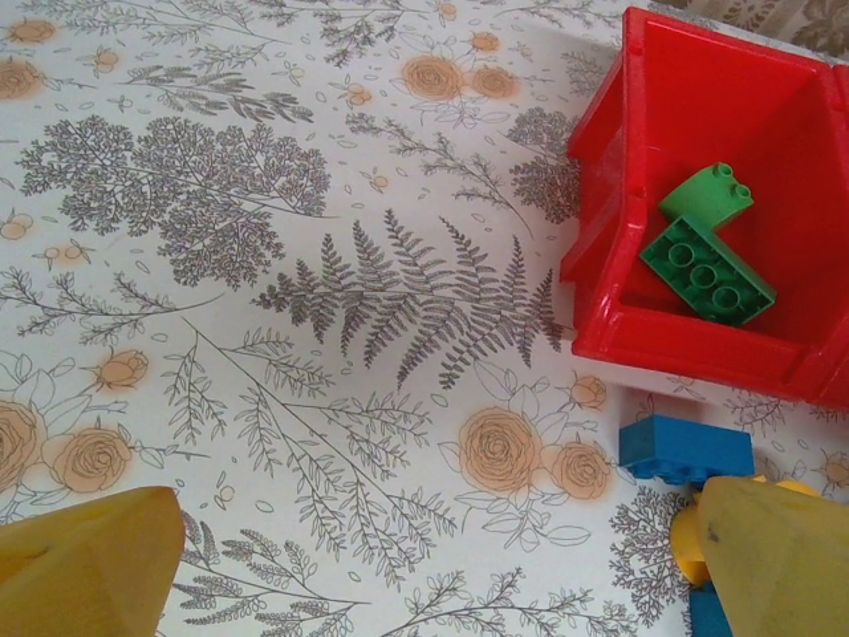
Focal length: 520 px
Centering the tool tip on the blue lego at <673, 450> calls for a sideways translation of 4.1 inches right.
Centering the tool tip on the red tray at <691, 98> calls for a sideways translation of 5.9 inches right.
Centering the tool tip on the green lego at <726, 292> calls for a sideways translation of 6.1 inches right.
